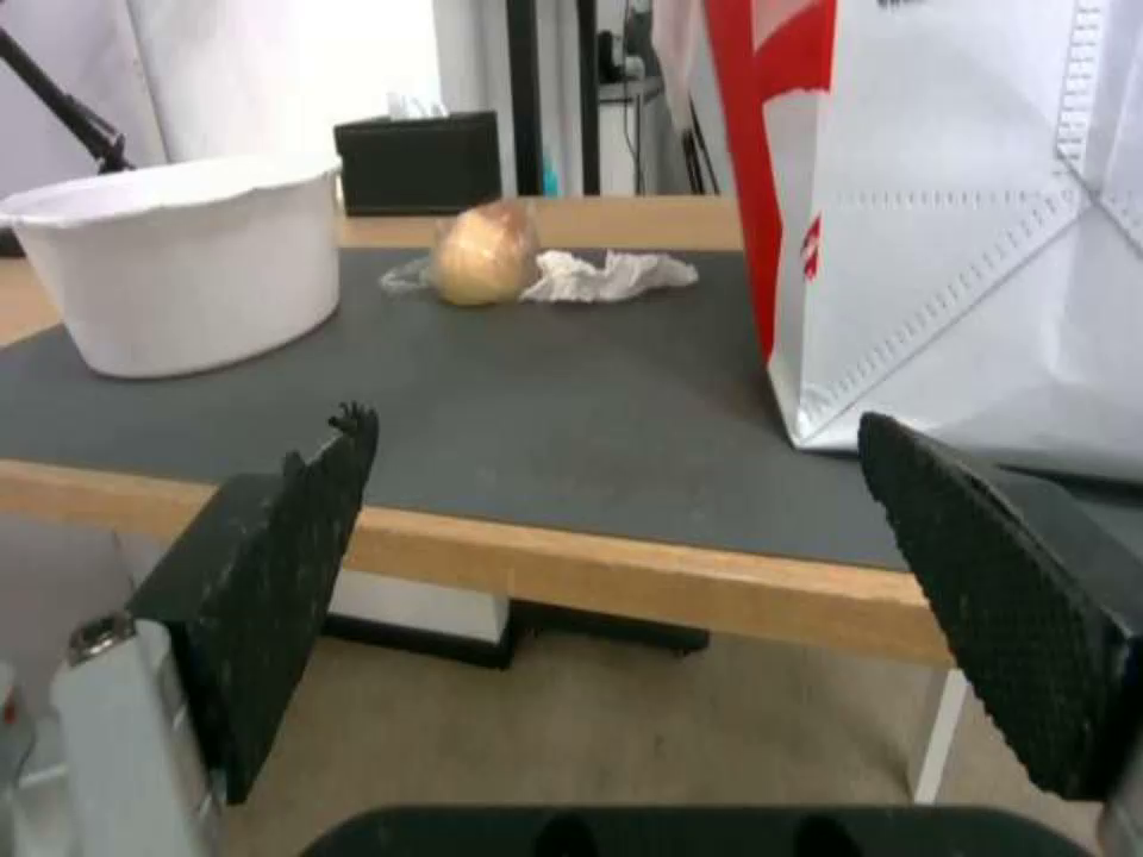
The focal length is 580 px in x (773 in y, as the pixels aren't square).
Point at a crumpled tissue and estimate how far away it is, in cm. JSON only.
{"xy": [607, 276], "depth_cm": 47.7}
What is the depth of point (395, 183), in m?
0.84
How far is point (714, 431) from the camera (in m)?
0.32
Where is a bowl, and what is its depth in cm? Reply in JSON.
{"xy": [179, 261], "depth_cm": 38.0}
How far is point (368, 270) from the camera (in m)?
0.60
